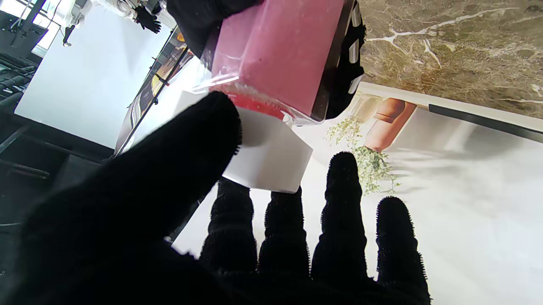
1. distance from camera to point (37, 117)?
Close to 298.0 centimetres.
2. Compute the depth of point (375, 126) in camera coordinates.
The camera is 67.1 centimetres from point (375, 126).
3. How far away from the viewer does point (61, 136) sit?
Close to 324.5 centimetres.
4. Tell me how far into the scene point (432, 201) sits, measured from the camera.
Approximately 50.0 centimetres.
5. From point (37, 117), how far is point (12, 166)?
Somewhere around 70.9 centimetres.
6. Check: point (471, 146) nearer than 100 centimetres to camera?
yep
